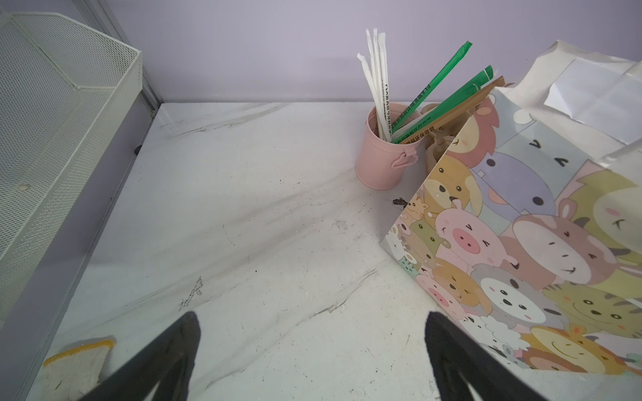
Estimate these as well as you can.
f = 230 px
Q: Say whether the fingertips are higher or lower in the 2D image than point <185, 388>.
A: higher
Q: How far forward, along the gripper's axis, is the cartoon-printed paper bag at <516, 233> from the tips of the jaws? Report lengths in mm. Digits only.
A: 81
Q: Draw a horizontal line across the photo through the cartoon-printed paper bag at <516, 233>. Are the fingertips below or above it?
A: below
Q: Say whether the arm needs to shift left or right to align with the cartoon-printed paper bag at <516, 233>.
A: right
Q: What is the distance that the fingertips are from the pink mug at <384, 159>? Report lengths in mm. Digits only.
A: 315
